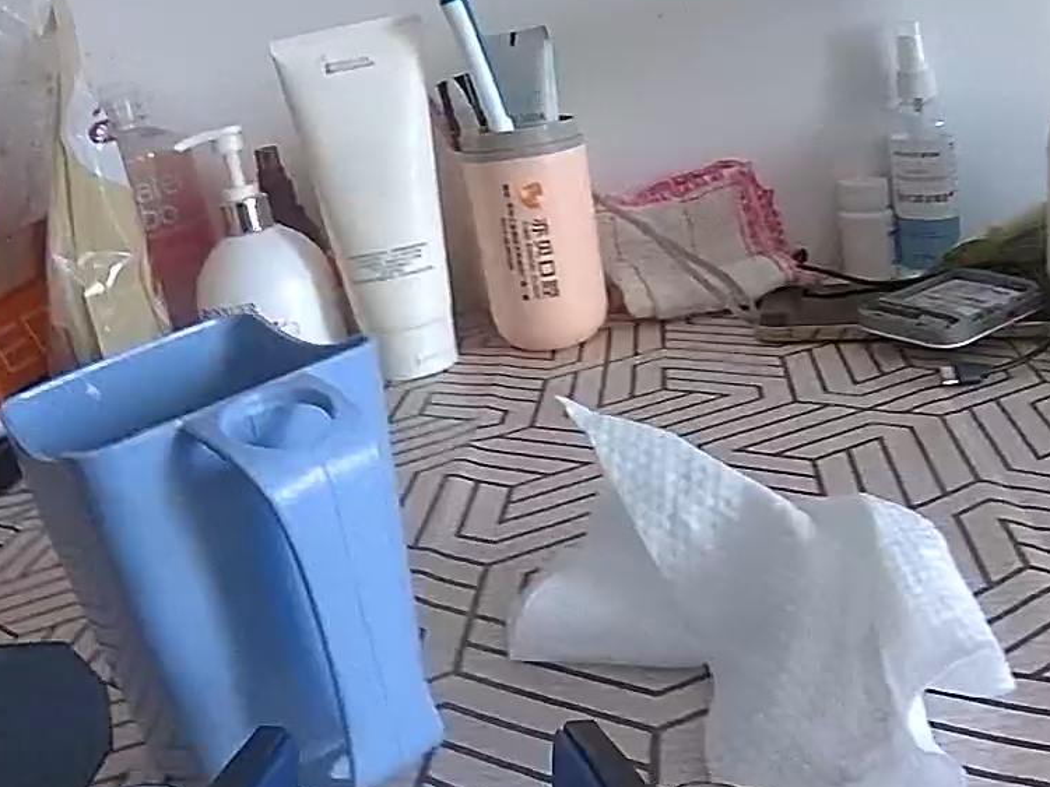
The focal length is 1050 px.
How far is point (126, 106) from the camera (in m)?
0.58
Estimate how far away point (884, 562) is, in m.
0.22
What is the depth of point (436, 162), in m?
0.52
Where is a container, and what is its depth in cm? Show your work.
Location: (529, 183)
Opposite edges: (477, 248), (596, 227)
Apparent size = √((596 − 477)² + (248 − 227)²) = 121 px
Actual size ≈ 6.0 cm
Depth = focal length × actual size ÷ apparent size = 1050 × 6.0 ÷ 121 = 52.1 cm
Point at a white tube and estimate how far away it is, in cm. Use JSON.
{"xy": [350, 81], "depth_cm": 47.5}
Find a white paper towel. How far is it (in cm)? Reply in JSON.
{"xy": [824, 612], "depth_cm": 22.8}
